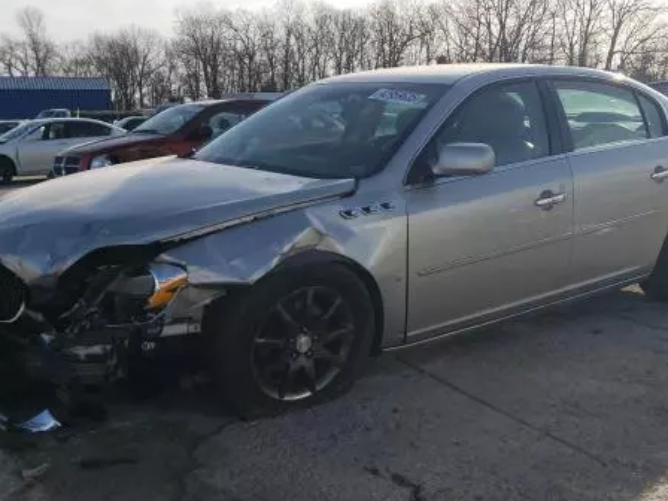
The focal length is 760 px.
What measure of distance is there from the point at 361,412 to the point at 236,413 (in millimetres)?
595

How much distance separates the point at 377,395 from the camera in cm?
374

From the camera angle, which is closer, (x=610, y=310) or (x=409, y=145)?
(x=409, y=145)

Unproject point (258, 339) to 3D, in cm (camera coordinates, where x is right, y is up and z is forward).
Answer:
(-32, -38, 326)

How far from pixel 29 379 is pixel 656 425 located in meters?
2.73

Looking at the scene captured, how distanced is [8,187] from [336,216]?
50.2ft

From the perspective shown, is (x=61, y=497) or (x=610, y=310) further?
(x=610, y=310)

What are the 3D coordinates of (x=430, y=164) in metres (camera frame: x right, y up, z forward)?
(0.48, 0.42, 3.77)

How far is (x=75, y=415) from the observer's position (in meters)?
3.10

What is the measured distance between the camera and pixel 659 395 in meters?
3.75

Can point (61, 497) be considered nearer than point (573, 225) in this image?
Yes

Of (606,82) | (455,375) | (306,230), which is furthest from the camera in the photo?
(606,82)

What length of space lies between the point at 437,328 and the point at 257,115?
1.90 metres

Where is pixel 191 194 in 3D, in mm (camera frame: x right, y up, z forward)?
(-642, 252, 3410)

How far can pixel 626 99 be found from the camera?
497 cm

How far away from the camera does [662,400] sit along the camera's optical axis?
369cm

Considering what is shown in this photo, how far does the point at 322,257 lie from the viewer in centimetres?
336

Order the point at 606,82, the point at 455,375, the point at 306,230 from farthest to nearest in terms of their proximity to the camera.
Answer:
the point at 606,82 → the point at 455,375 → the point at 306,230

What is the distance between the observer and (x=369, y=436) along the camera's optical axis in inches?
130

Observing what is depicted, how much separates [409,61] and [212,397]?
73.7m

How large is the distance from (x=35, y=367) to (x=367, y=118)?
2.16 metres

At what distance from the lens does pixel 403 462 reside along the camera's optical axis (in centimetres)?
307

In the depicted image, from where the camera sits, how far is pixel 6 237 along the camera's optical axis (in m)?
3.25
